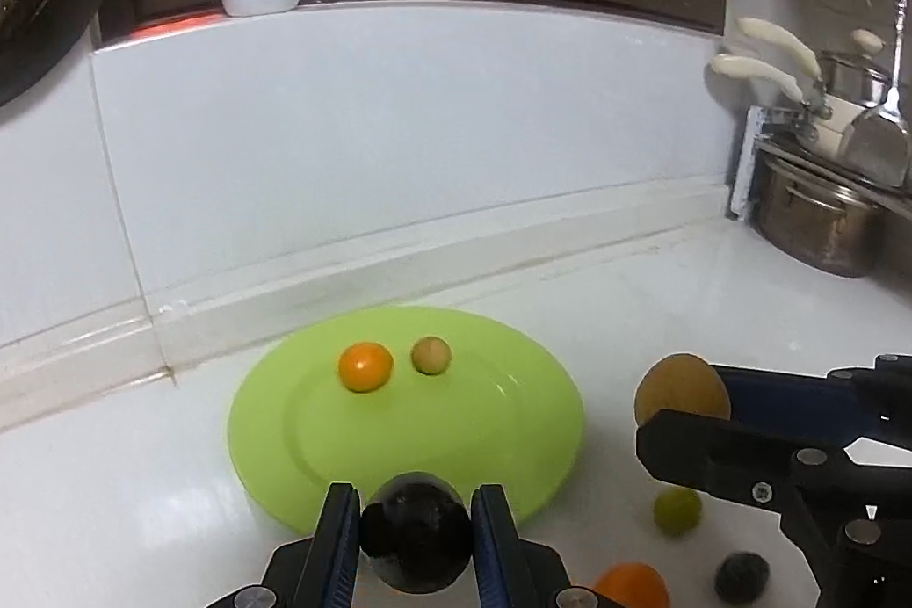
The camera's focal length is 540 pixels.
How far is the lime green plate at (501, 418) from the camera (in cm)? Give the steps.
Physical span ~ 22.0 cm
Opposite edges: (228, 427), (581, 407)
Span in pixels = sqrt((581 - 228)**2 + (427 - 407)**2) = 354 px
Distance from the camera = focal length * physical span / span in pixels = 540 * 22.0 / 354 = 33.6 cm
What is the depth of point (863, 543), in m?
0.064
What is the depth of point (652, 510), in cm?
28.4
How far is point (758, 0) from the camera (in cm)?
50.0
